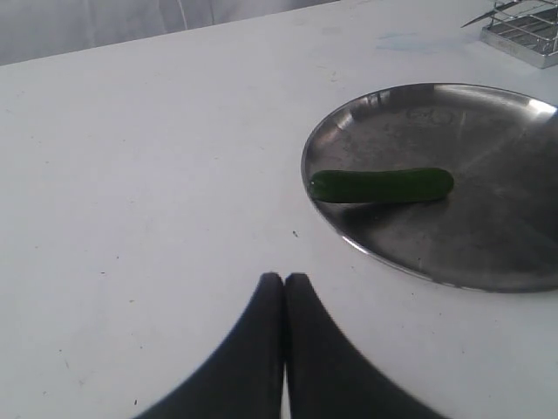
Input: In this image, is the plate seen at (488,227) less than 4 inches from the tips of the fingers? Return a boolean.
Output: False
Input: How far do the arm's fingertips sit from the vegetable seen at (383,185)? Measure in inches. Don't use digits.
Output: Eight inches.
